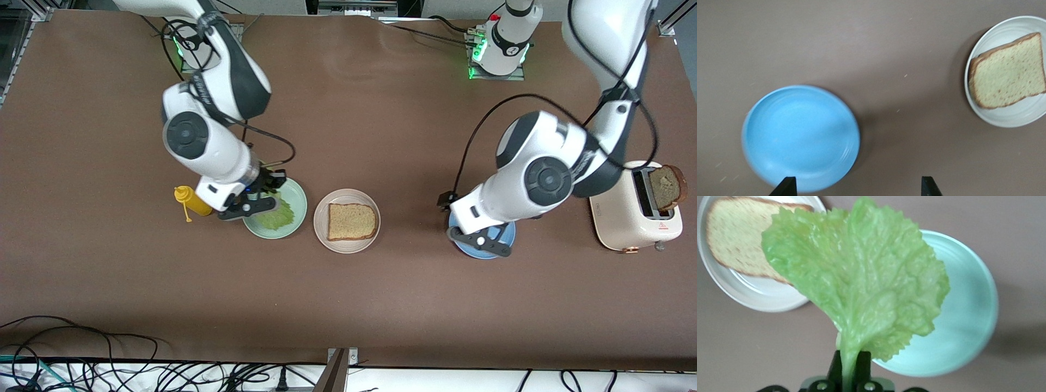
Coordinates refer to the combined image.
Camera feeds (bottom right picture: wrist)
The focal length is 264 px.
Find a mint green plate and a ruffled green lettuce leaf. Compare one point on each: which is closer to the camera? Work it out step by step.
Mint green plate: at (965, 312), depth ≈ 35.4 cm
Ruffled green lettuce leaf: at (863, 277), depth ≈ 14.6 cm
Depths: 14.6 < 35.4
Answer: ruffled green lettuce leaf
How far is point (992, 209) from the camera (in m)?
0.330
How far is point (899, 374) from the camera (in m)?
0.395
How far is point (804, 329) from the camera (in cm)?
40.3
